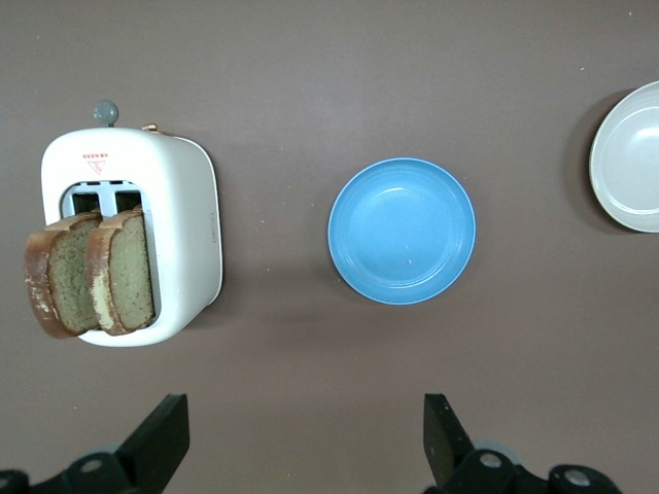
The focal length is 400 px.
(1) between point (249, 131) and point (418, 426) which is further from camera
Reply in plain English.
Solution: Point (418, 426) is farther.
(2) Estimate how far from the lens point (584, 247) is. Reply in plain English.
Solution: The camera is 567 mm from point (584, 247).
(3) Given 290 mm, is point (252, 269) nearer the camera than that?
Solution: No.
